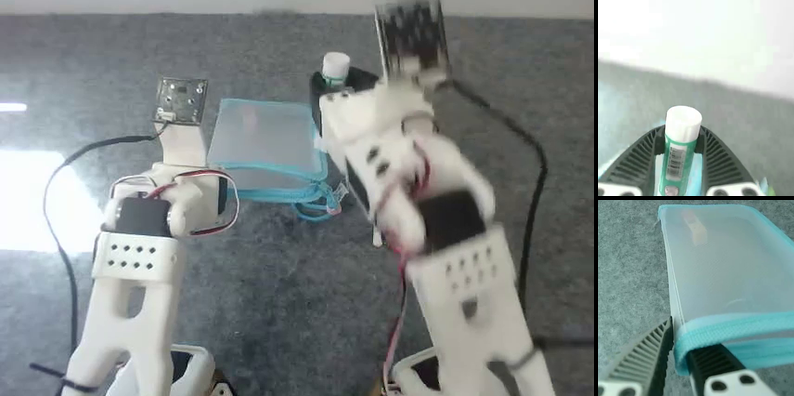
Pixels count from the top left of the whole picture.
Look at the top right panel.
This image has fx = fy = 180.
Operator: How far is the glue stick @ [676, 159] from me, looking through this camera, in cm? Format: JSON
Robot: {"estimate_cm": 11.7}
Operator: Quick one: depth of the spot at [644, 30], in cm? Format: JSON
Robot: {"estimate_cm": 51.3}
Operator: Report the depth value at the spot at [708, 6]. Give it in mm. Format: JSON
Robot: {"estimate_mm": 402}
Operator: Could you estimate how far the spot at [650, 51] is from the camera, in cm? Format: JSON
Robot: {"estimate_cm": 55.6}
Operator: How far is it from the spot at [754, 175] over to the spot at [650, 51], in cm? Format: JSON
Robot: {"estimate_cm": 43.3}
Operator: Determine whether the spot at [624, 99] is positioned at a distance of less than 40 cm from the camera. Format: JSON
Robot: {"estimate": false}
